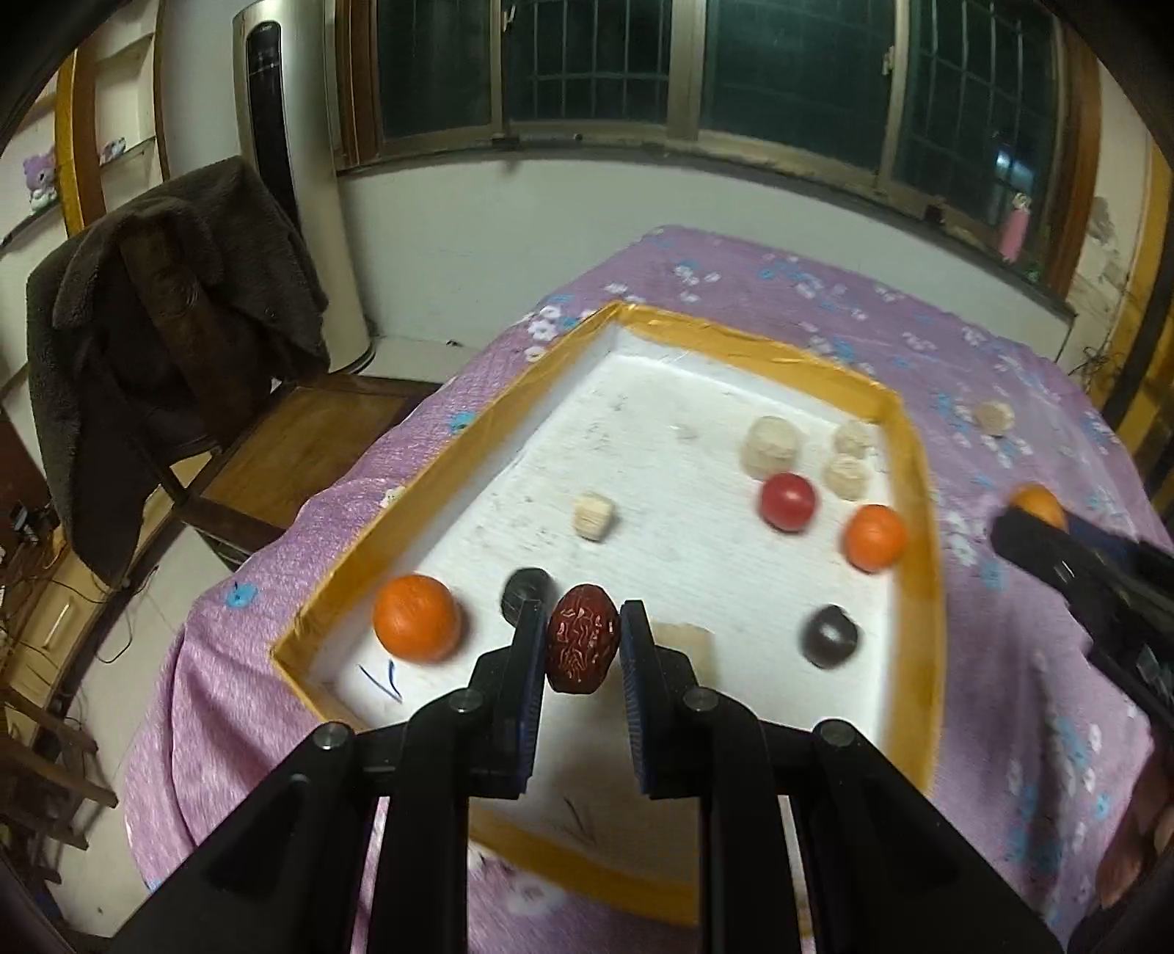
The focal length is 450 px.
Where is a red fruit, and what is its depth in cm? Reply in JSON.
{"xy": [789, 494], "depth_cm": 20.2}
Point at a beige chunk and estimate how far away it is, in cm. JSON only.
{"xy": [772, 442], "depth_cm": 22.1}
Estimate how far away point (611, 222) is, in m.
1.192
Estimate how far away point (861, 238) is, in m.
0.922
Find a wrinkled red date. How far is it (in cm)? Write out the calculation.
Location: (585, 621)
Endpoints: (580, 694), (586, 584)
Size in the image = sqrt((586 - 580)**2 + (694 - 584)**2) = 110 px
Real size ~ 2.9 cm
Depth = focal length * real size / size in the image = 450 * 2.9 / 110 = 11.9 cm
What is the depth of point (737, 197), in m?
1.002
